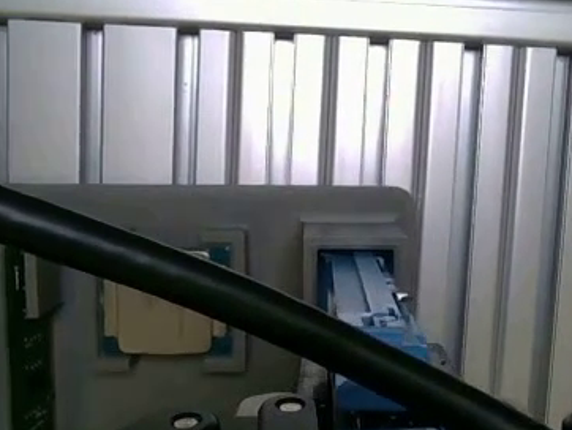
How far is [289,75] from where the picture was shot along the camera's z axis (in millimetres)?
262

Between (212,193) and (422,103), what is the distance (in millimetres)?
97

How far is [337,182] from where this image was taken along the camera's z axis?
0.26 metres

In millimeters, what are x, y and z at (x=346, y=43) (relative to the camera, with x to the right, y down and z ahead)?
(26, -72, 260)

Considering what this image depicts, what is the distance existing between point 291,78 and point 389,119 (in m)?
0.04

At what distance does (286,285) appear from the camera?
0.26 metres

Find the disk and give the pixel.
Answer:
[373, 331]

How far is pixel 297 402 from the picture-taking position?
0.397 feet

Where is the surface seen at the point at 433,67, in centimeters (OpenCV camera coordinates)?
(6.3, -6.3, 26.0)

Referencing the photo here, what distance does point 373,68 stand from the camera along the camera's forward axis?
26.2 centimetres

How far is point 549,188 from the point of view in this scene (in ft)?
0.87

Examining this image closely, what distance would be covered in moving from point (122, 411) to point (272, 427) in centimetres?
18.4

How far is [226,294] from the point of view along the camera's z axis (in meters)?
0.08

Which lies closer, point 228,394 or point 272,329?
point 272,329

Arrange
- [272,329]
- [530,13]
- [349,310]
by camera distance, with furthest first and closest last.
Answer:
[530,13] > [349,310] > [272,329]

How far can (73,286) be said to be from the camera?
268mm

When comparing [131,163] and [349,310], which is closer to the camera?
[349,310]

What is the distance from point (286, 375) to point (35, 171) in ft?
0.45

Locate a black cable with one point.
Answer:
[103,248]
